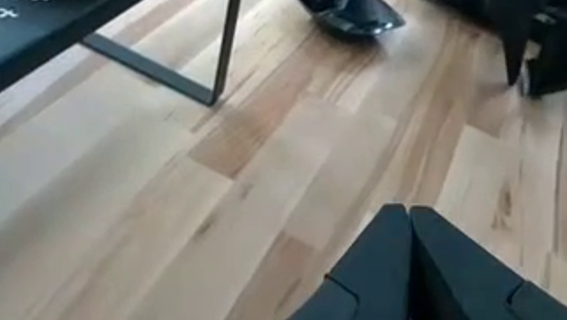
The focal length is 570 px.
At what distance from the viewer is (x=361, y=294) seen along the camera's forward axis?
0.069 m

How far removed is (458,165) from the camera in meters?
0.458

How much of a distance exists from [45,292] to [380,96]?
0.995 ft

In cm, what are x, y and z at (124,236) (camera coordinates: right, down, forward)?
(-9.1, 4.4, 35.3)

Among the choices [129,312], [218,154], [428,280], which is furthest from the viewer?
[218,154]

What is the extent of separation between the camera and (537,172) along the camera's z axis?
475mm

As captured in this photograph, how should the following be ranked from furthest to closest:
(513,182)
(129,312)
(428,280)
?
(513,182)
(129,312)
(428,280)

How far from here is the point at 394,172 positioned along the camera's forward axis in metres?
0.438

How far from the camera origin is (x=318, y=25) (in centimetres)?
55.5

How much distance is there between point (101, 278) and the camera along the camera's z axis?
33.3cm

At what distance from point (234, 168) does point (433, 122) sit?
19.0cm

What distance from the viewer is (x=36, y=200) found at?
1.176ft

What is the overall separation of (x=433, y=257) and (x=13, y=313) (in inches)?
11.19

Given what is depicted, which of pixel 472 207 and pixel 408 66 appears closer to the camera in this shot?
pixel 472 207

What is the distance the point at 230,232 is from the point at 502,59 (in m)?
0.383

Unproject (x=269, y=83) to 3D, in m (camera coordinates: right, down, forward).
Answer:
(-0.010, -0.063, 0.479)

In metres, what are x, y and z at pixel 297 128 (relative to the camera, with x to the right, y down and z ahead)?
(0.012, -0.025, 0.448)

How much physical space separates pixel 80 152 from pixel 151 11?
0.173m

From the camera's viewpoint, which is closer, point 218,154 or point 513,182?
point 218,154

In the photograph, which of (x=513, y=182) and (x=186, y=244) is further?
(x=513, y=182)

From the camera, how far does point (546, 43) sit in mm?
523

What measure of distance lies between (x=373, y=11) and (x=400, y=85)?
9.2 cm

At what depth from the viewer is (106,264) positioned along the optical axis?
0.339 metres
